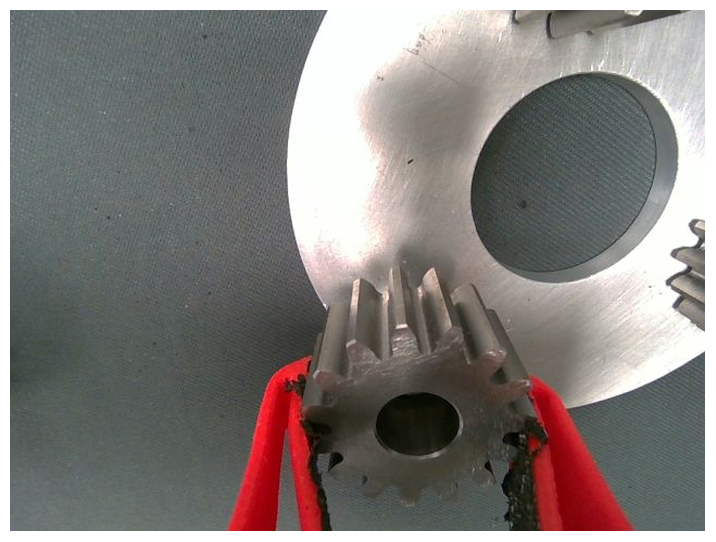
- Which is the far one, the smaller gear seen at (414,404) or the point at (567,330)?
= point at (567,330)
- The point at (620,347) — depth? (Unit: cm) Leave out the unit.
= 12
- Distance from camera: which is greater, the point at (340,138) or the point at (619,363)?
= point at (619,363)
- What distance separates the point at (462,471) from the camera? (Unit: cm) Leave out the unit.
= 8
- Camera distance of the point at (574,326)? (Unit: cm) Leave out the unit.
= 12
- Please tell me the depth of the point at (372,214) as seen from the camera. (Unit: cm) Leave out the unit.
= 10
